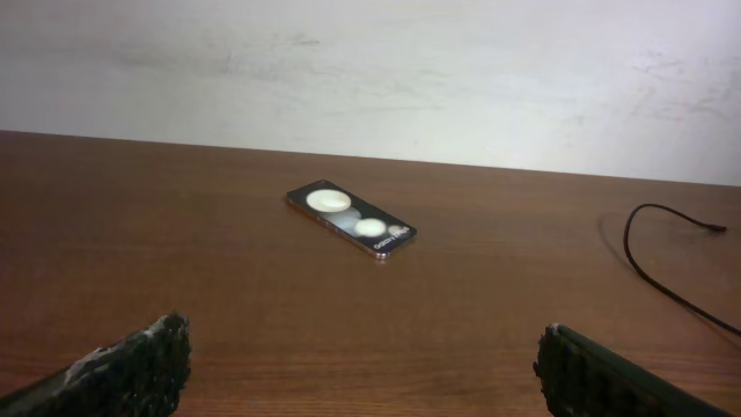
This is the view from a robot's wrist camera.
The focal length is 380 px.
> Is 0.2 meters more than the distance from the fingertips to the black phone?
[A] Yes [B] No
B
